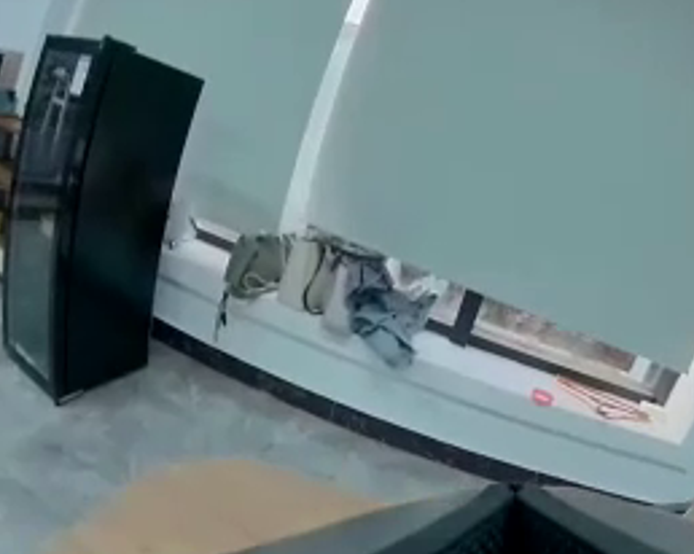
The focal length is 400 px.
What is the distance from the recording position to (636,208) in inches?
47.16

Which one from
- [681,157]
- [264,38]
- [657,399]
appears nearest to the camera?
[681,157]

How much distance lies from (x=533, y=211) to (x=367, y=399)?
0.940m

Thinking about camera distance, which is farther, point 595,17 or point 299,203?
point 299,203

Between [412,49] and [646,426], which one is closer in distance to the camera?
[646,426]

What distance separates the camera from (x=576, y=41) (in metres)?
1.207

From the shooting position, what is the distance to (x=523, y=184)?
4.487 feet

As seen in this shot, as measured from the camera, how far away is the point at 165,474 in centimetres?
60.4

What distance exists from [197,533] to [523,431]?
1.146 m

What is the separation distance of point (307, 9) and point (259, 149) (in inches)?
24.71

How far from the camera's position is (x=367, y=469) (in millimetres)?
1376

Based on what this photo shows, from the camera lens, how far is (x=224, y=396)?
161.6 cm

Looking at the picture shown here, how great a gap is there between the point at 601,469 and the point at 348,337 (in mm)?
1059

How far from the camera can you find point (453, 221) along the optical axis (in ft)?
4.921

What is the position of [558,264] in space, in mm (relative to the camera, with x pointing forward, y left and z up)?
(1351, -764, 48)

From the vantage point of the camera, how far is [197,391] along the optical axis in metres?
1.613

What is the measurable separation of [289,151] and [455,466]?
1432 millimetres

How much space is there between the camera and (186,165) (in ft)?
6.486

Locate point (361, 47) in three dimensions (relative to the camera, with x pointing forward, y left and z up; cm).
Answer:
(156.2, -1.0, 92.0)

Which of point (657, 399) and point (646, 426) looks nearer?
point (646, 426)

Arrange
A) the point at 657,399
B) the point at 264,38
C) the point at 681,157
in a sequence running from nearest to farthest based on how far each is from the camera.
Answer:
the point at 681,157 → the point at 657,399 → the point at 264,38

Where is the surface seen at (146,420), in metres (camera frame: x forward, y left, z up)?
(1.381, 0.693, -0.464)

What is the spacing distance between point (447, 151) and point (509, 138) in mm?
240
